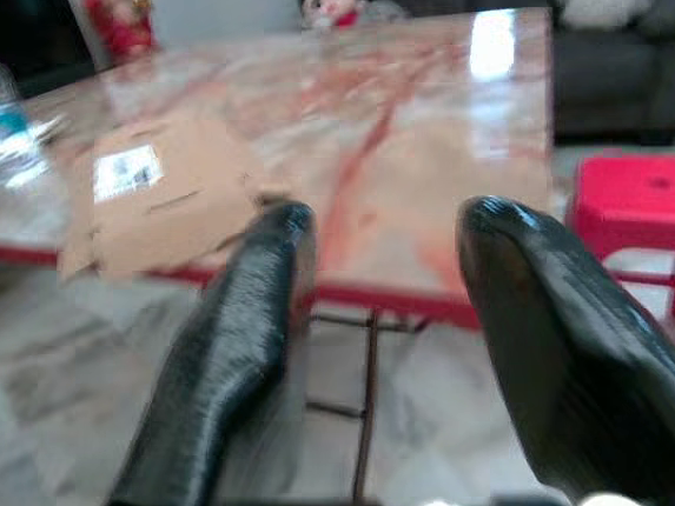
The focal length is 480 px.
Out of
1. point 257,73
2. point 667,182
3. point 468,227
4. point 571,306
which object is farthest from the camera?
point 667,182

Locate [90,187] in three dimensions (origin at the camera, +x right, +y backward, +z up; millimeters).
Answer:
(-210, -402, 56)

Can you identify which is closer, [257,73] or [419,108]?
[419,108]

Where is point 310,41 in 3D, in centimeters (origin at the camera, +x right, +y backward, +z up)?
(-4.9, -85.7, 38.4)

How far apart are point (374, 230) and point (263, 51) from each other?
0.690 metres

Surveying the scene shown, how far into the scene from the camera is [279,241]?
0.234 ft

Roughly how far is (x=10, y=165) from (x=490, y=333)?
19.40 inches

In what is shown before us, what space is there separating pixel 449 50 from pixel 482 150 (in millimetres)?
353

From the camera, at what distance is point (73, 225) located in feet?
1.131

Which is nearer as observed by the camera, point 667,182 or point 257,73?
point 257,73

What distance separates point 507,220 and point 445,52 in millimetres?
621

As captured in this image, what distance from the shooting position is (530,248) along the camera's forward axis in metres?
0.069

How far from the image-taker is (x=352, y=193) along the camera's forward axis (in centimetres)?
31.9

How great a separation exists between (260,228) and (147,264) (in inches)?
8.98

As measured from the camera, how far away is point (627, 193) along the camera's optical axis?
81.6cm

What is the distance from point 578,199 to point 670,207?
0.138 m

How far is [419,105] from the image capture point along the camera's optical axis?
1.497ft

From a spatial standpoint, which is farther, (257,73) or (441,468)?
(441,468)

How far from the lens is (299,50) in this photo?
81.0 cm

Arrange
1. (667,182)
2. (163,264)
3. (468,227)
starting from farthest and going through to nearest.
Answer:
(667,182), (163,264), (468,227)

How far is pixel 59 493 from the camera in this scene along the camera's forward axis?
0.919 meters

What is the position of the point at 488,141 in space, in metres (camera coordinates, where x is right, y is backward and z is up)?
(0.115, -0.361, 0.085)

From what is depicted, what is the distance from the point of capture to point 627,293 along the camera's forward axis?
62mm
